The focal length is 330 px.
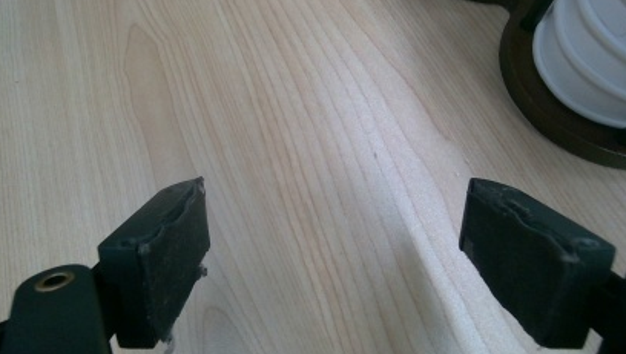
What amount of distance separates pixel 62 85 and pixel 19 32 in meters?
0.059

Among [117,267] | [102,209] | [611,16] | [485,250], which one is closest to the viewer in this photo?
[117,267]

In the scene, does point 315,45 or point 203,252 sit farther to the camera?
point 315,45

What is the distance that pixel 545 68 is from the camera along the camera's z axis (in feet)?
0.472

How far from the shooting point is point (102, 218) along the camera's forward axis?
16.2cm

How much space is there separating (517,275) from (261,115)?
0.132 m

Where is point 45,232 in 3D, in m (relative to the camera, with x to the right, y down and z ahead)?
(-0.134, 0.028, 0.163)

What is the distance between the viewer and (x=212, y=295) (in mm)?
145

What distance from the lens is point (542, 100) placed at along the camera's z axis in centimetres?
14.6

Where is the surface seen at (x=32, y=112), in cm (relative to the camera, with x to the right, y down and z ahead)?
(-16.2, -3.7, 18.8)

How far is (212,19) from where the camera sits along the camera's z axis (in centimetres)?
19.5

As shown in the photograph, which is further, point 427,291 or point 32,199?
point 32,199

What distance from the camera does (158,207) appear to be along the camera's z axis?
7.8 centimetres

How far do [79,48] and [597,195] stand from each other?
28.3 centimetres

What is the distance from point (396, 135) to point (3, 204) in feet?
0.674

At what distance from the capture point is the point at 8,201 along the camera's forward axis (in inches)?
6.76

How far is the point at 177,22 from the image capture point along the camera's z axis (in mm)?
198

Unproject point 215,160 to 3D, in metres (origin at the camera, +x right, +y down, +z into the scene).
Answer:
(-0.049, -0.008, 0.166)

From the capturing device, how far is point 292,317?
138 millimetres

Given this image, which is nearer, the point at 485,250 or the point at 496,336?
the point at 485,250

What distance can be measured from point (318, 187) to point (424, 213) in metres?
0.048

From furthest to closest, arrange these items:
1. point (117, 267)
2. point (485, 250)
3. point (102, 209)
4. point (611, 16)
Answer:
point (102, 209), point (611, 16), point (485, 250), point (117, 267)

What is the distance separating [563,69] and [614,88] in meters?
0.019
